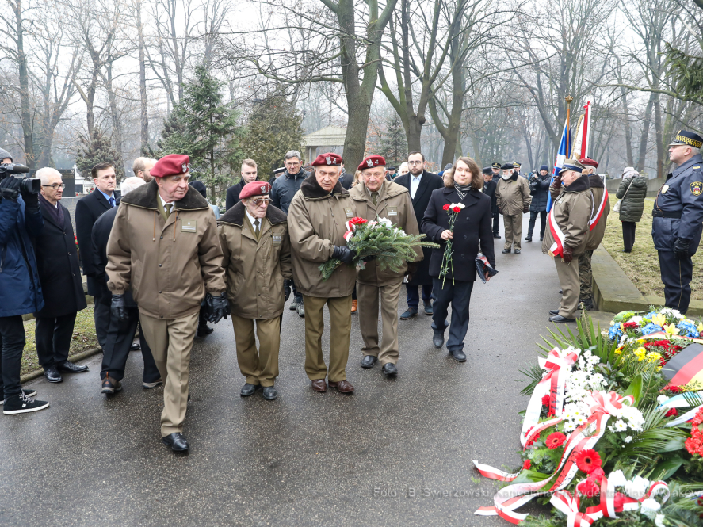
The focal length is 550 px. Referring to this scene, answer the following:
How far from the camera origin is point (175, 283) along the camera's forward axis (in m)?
4.04

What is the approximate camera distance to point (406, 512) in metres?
3.18

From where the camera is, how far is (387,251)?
4953mm

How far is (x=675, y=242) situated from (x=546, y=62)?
36.9m

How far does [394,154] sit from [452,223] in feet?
86.2

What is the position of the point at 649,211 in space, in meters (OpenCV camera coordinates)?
(12.32, -2.17, 22.95)

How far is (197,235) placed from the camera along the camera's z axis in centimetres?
411

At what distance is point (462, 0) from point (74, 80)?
1109 inches

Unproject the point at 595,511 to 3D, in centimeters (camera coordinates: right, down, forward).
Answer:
(127, 130, 289)

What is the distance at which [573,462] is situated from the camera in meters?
3.16

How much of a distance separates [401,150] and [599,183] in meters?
24.4

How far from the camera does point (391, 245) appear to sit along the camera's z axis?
4.84 m

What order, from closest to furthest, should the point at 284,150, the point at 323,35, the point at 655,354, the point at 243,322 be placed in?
the point at 655,354
the point at 243,322
the point at 323,35
the point at 284,150

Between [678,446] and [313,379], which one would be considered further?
[313,379]

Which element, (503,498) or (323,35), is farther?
(323,35)

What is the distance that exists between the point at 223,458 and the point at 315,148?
78.9 ft

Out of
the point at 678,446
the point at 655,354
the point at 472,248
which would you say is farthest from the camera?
the point at 472,248

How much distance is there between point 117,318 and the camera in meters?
4.33

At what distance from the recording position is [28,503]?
3.26 meters

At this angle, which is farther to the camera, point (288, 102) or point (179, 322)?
point (288, 102)

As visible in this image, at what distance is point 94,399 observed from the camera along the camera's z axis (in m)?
4.84

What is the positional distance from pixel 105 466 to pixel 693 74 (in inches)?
428

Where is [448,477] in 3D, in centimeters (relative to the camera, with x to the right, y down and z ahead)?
(63, 138, 354)
